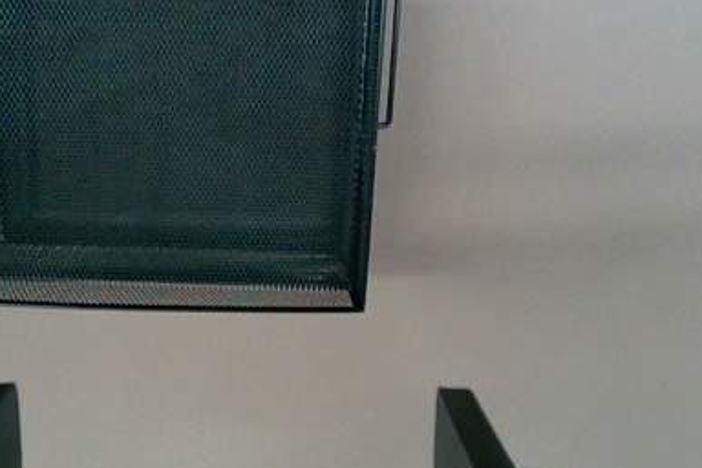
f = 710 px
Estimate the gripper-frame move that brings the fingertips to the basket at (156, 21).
left 7.7 cm, up 11.0 cm, forward 37.0 cm
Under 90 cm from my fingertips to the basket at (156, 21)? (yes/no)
yes
